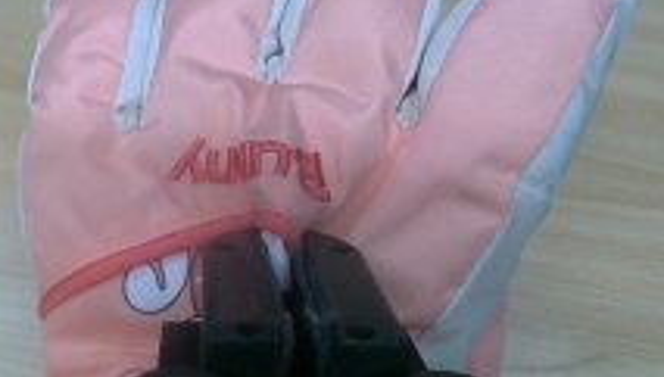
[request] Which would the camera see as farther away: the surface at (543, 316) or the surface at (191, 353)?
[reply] surface at (543, 316)
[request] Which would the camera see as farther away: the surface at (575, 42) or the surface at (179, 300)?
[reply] surface at (575, 42)
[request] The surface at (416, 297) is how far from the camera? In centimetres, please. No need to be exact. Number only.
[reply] 12
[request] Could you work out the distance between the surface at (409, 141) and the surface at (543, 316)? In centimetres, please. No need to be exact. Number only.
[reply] 10
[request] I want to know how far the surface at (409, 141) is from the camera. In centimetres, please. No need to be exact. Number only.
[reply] 13
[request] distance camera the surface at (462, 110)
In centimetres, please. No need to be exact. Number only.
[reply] 13
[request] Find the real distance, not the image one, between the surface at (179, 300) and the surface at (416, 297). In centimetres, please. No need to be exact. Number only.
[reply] 4
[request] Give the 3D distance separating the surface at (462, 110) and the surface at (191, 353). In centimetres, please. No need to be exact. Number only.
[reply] 7
